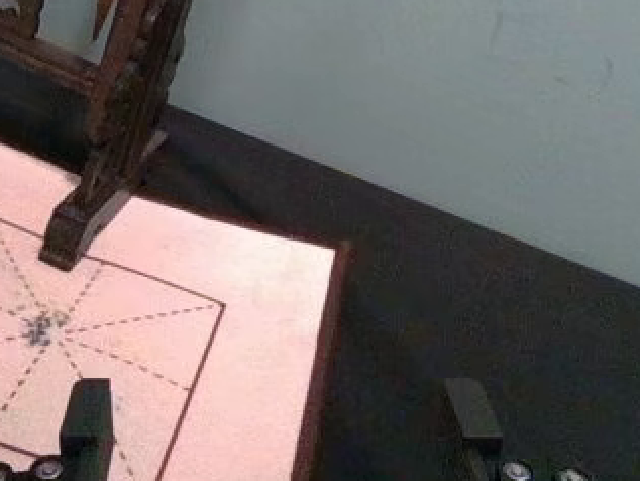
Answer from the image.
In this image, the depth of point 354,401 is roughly 30 centimeters.
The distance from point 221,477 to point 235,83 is 25 centimeters.
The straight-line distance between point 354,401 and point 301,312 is 4 centimeters.
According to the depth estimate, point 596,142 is 44 centimeters from the camera.
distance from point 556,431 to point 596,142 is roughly 18 centimeters
